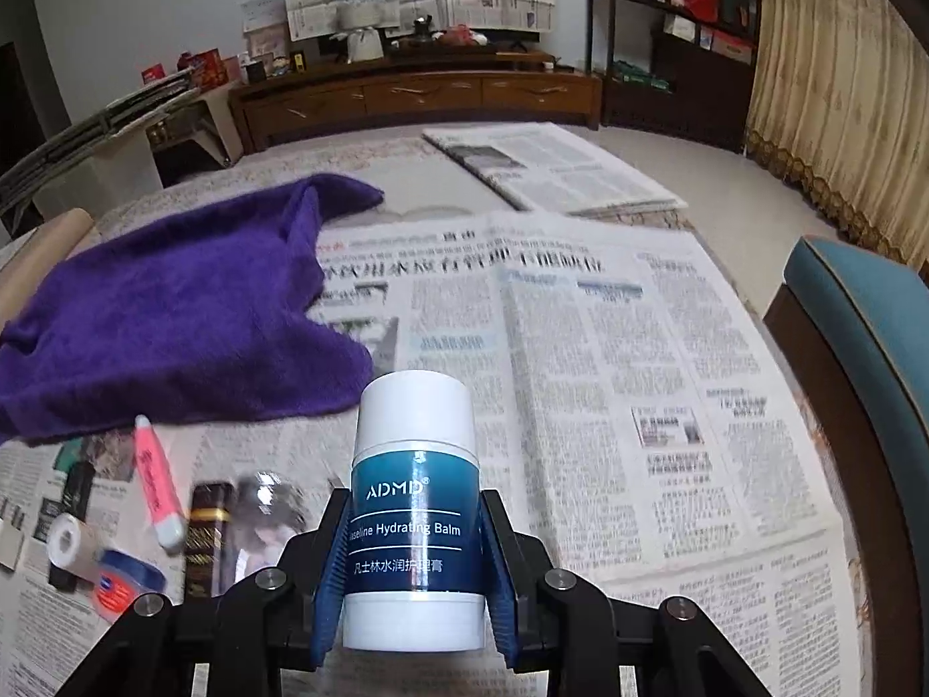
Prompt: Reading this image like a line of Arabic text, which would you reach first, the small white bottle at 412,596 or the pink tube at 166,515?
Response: the small white bottle

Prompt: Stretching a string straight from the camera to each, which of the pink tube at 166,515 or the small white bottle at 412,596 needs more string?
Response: the pink tube

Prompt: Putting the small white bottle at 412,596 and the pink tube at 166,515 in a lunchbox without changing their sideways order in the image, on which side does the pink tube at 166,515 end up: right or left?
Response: left

